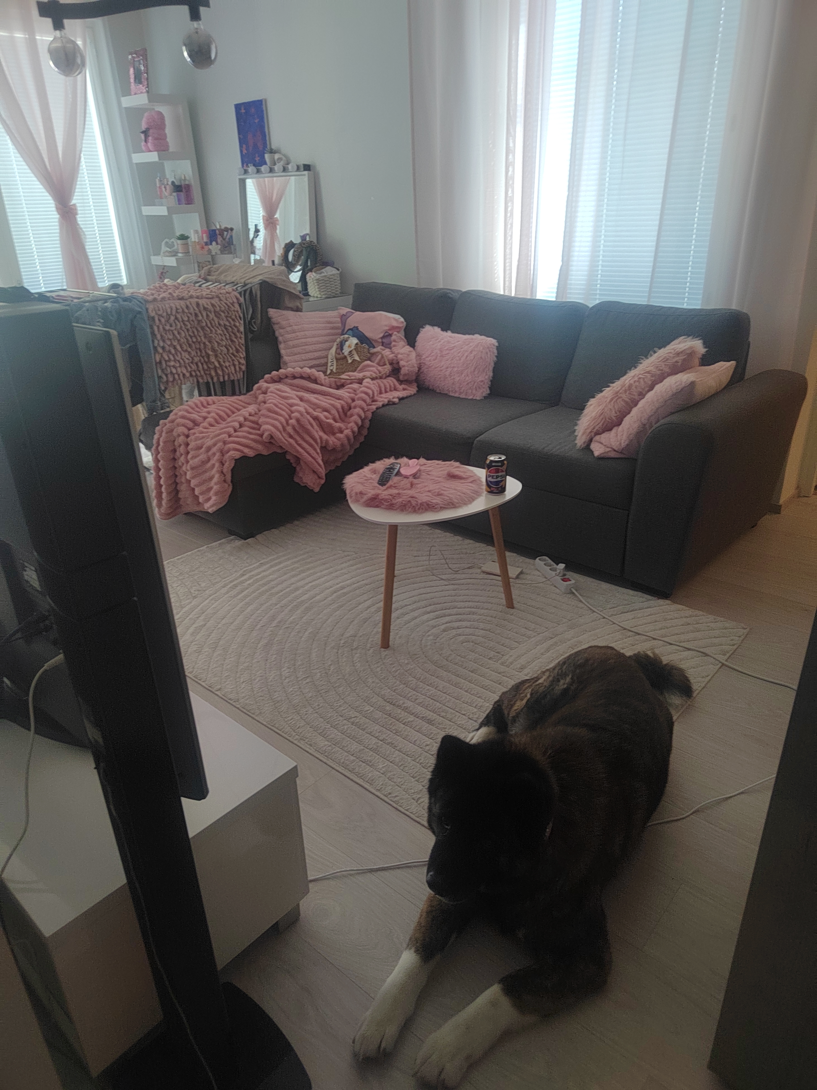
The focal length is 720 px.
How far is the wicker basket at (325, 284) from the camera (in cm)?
426.4
